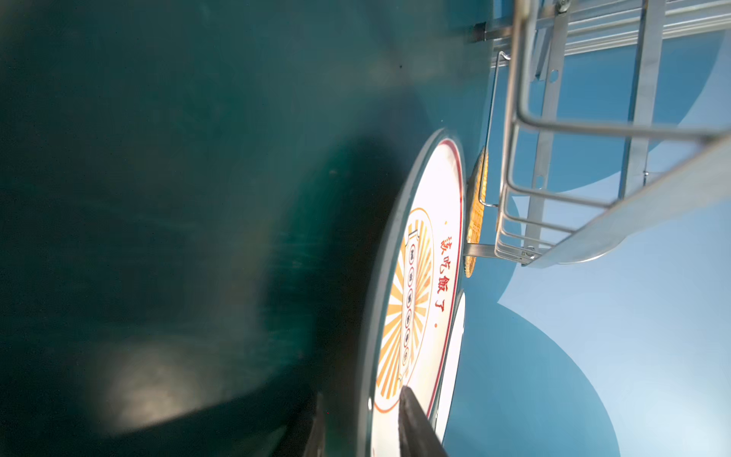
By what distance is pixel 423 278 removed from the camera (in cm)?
19.9

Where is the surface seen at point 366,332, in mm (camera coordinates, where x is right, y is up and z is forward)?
(2, -24, 81)

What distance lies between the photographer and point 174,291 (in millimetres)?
50

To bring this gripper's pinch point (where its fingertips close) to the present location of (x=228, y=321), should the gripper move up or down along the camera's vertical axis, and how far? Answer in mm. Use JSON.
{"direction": "up", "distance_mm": 35}

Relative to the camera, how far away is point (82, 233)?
0.126 ft

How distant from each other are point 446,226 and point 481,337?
460 millimetres

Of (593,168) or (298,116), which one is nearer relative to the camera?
(298,116)

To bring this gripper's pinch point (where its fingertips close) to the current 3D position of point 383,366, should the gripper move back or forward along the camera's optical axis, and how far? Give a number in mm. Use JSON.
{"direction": "forward", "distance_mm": 47}

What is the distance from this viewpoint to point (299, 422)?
0.07 meters

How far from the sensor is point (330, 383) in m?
0.11

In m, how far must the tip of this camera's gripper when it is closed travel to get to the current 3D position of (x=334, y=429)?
0.03

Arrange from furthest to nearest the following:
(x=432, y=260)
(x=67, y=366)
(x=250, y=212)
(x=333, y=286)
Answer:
(x=432, y=260)
(x=333, y=286)
(x=250, y=212)
(x=67, y=366)

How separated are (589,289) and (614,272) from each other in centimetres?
4.6

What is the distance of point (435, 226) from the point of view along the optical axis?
20.0 cm

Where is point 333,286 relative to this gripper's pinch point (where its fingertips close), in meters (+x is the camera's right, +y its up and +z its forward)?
(-0.010, 0.038, 0.007)

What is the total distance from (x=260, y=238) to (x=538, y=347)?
2.093ft

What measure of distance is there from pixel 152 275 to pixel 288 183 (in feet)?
0.12

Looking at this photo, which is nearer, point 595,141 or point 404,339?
point 404,339

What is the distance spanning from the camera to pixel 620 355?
1.542 ft

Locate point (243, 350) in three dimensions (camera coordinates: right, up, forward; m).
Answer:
(-0.031, -0.024, 0.067)

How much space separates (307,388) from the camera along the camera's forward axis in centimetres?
9.4

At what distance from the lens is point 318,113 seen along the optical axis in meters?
0.08

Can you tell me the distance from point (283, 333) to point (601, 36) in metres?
0.65

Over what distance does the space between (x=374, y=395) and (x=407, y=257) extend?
3.46 inches

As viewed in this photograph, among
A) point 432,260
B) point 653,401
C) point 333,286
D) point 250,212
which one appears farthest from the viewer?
point 653,401

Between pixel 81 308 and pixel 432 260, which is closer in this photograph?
pixel 81 308

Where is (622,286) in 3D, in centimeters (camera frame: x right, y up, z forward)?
(47.2, -5.6, 46.0)
